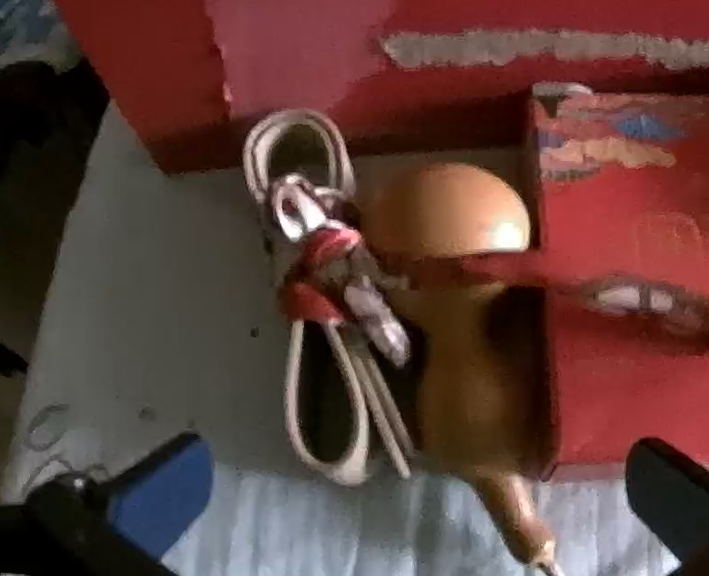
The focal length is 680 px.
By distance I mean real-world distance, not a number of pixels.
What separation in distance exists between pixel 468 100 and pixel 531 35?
0.129ft

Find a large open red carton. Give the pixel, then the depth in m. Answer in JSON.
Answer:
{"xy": [496, 11], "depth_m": 0.198}

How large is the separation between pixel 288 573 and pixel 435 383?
8.3 cm

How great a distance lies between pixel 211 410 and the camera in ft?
0.793

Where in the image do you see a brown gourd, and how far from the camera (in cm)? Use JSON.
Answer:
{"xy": [464, 311], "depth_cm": 20.7}

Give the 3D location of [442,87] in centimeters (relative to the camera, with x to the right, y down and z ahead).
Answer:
(3.1, -7.2, 23.5)

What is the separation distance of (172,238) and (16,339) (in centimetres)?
73.8

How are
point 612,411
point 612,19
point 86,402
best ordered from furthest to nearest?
point 86,402
point 612,19
point 612,411

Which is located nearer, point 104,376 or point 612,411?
point 612,411

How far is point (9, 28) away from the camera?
15.33 inches

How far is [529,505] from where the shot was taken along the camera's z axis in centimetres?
19.2

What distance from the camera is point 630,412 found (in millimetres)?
175

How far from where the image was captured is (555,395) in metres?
0.181

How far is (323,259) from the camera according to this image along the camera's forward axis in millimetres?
199

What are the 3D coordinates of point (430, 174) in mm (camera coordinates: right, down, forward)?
(23, -35, 207)

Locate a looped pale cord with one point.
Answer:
(328, 311)

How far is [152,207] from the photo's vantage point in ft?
0.939

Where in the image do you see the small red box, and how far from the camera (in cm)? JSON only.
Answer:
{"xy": [672, 405], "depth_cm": 17.3}

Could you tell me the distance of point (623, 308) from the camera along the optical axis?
17.1 cm

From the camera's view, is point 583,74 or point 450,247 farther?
point 583,74

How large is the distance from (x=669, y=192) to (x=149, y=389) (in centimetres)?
19.9
